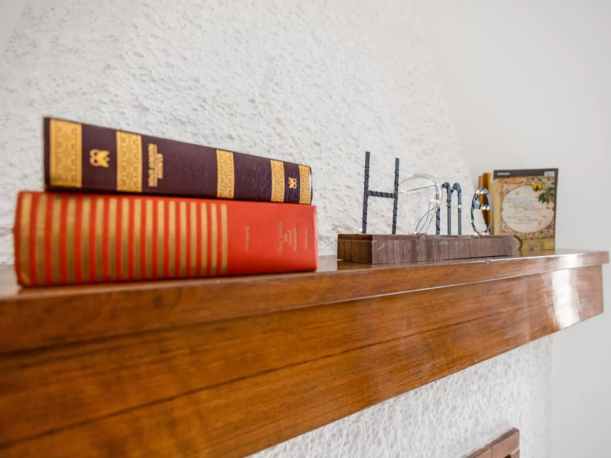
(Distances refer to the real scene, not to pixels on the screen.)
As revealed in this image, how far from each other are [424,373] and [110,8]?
0.73 meters

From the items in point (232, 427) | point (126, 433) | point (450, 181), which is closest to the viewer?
point (126, 433)

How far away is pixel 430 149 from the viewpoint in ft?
3.46

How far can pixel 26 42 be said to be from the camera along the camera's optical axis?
1.73ft

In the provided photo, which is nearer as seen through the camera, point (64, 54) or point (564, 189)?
point (64, 54)

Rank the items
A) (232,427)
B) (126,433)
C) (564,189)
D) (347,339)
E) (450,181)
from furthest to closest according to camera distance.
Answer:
(564,189) → (450,181) → (347,339) → (232,427) → (126,433)

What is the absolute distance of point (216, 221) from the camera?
35cm

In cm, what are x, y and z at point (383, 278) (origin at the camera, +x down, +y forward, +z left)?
(6, 45, -10)

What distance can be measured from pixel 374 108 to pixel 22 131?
731mm

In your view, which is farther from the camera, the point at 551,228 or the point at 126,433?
the point at 551,228

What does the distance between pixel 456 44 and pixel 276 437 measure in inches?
61.5

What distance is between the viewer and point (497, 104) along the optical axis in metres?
1.39

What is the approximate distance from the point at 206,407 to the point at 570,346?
1507 millimetres

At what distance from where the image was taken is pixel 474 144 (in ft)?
4.64

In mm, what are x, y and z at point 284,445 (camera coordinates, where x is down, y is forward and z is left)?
(365, 590, 35)

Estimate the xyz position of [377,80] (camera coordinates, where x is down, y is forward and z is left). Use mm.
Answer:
(-402, 941, -197)

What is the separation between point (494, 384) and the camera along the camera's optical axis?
3.29 ft

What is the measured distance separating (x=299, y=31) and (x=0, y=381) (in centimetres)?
79

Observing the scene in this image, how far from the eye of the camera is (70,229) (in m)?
0.29

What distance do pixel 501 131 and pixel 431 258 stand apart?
1.07 metres

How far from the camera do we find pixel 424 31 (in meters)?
1.34

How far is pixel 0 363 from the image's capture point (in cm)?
26

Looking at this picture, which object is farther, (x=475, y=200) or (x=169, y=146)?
(x=475, y=200)
